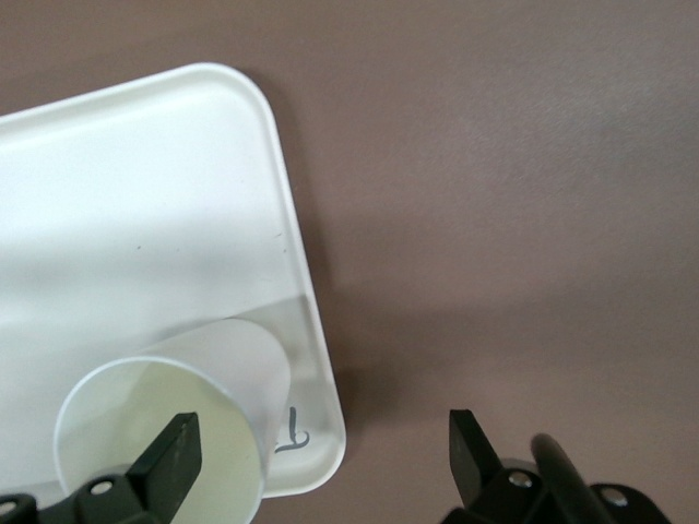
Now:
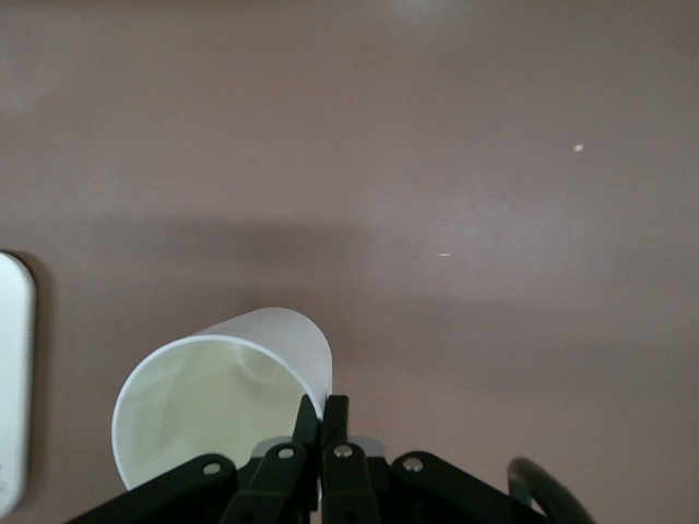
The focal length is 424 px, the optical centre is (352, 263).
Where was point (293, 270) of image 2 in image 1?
out of view
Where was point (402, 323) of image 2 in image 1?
out of view
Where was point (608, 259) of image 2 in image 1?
out of view
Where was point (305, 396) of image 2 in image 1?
on the gripper
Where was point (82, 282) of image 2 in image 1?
[347, 83]
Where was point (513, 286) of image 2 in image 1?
out of view
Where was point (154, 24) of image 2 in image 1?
out of view
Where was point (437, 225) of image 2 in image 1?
out of view
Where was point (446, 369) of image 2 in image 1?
out of view
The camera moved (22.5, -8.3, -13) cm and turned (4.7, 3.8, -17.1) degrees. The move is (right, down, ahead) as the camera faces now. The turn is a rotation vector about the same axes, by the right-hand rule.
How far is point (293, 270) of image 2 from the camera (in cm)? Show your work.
Same point in image 1: out of view, so can't triangulate
Depth ~ 32.8 cm
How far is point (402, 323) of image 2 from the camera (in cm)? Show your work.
Same point in image 1: out of view, so can't triangulate
Depth ~ 32.5 cm
